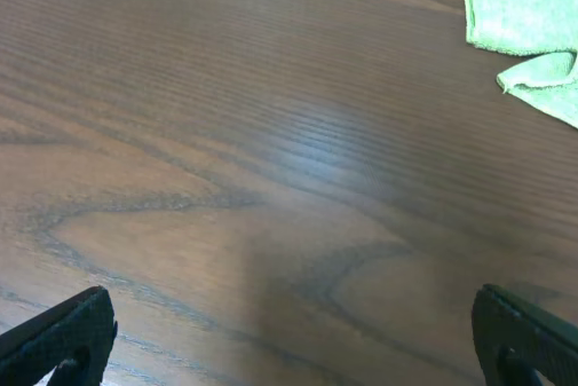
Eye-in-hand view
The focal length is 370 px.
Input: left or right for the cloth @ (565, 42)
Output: Right.
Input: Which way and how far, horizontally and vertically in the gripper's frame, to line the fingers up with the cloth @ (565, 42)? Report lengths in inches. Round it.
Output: Right 7 inches, up 2 inches.
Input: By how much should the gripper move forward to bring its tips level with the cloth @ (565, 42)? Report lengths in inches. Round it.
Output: 8 inches.
